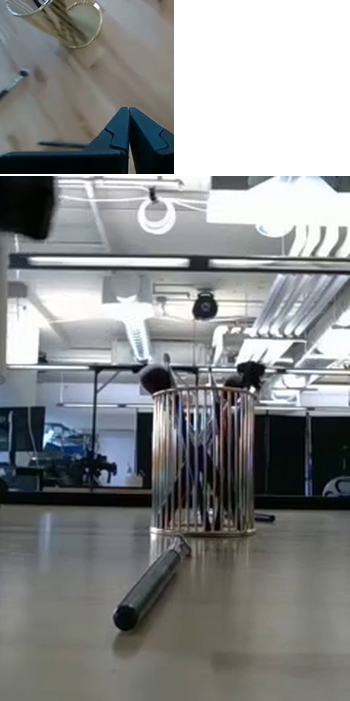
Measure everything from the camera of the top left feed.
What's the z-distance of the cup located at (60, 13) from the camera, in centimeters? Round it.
Maybe 21 centimeters.
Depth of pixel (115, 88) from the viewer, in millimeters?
Depth: 241 millimeters.
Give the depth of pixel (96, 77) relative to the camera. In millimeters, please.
Estimated at 257 millimeters.
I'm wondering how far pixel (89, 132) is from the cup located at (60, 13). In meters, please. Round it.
My estimate is 0.16 meters.
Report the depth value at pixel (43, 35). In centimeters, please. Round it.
It's 32 centimeters away.
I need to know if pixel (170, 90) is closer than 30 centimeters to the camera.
yes
